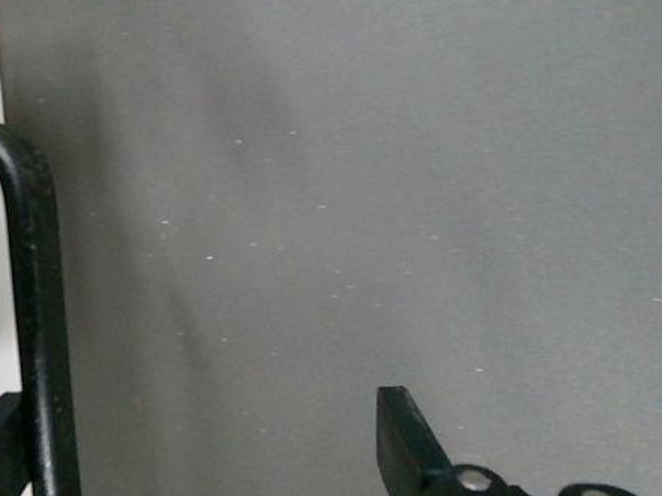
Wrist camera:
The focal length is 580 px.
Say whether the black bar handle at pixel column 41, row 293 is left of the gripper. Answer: Yep
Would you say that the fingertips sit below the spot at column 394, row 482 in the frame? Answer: Nope
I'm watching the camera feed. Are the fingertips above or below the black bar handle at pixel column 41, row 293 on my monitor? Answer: Below
